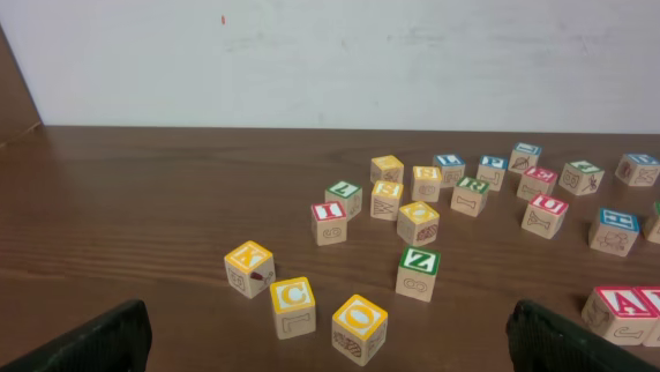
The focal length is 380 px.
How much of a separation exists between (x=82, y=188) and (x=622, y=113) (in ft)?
2.564

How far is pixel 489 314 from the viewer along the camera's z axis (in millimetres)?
297

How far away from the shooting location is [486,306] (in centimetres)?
30.4

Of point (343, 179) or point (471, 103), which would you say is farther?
point (471, 103)

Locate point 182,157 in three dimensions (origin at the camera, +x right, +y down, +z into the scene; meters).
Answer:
(-0.211, -0.040, 0.533)

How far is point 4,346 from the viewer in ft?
0.893

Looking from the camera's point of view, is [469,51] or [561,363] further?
[469,51]

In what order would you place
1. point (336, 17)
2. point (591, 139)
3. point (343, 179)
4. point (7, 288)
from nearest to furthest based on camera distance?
point (7, 288)
point (343, 179)
point (336, 17)
point (591, 139)

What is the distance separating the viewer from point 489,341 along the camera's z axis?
276 millimetres

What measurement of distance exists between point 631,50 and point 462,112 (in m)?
0.241

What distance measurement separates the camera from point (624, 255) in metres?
0.351

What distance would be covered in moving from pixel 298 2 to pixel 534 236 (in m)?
0.425

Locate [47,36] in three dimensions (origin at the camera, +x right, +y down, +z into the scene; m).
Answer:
(-0.437, -0.231, 0.571)

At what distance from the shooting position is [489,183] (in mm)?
410

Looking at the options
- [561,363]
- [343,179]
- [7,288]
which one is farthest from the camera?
[343,179]

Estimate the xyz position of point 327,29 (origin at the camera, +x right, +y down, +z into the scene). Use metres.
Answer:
(-0.005, -0.226, 0.544)

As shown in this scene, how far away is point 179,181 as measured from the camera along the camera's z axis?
476 mm

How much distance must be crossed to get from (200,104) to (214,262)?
352 mm

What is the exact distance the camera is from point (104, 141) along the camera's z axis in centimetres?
58.6

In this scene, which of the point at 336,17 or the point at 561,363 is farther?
the point at 336,17

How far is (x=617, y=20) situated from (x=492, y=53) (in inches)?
6.54

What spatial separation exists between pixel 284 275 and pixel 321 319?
0.059m

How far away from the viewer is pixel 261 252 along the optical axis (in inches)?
12.44
